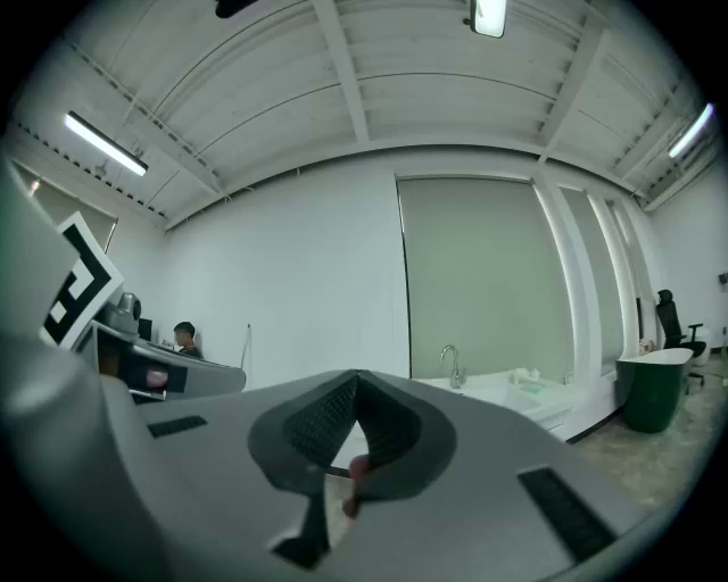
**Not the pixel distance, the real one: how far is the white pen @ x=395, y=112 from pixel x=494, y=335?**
I can't tell, because I don't see any white pen.

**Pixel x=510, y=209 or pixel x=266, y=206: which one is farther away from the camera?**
pixel x=266, y=206

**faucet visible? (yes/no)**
yes

